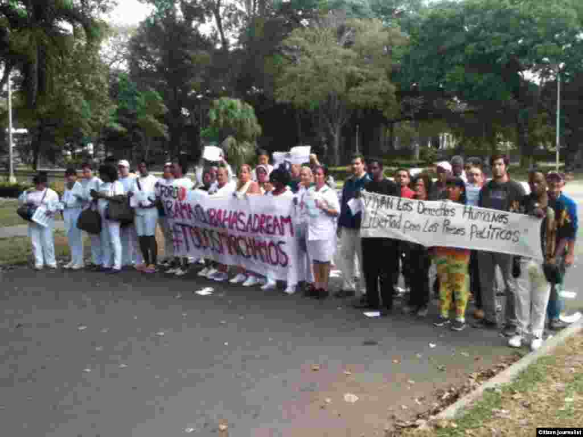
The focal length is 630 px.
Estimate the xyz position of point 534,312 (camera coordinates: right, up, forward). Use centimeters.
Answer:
(232, -90, 604)

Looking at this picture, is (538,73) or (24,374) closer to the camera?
(24,374)

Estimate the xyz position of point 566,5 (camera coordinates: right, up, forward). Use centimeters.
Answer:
(1782, 1377, 4091)

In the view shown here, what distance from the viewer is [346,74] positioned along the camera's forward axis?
43.5 meters

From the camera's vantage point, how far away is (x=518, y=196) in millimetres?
6598

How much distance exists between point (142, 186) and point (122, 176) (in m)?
0.69

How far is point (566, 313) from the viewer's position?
24.0 feet

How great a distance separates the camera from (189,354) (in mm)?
5980

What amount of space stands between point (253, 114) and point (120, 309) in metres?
30.9

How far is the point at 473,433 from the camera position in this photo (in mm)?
4086

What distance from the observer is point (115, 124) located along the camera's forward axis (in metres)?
45.0

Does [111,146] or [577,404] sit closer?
[577,404]

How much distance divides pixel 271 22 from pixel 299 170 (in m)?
47.0

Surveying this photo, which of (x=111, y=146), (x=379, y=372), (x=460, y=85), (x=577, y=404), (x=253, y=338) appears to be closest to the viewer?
(x=577, y=404)

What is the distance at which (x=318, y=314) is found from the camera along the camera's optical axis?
7.43 m

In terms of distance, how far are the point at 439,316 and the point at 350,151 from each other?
5133 centimetres

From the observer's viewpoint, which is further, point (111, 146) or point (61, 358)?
point (111, 146)

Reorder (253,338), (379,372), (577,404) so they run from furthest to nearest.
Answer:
(253,338) > (379,372) > (577,404)

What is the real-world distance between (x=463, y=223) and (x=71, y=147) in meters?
47.5

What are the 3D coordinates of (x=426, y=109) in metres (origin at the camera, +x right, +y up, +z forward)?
(11.08, 8.94, 51.78)

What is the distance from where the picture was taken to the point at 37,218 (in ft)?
33.7

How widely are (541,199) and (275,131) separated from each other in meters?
53.5

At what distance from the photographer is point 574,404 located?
4.50 meters
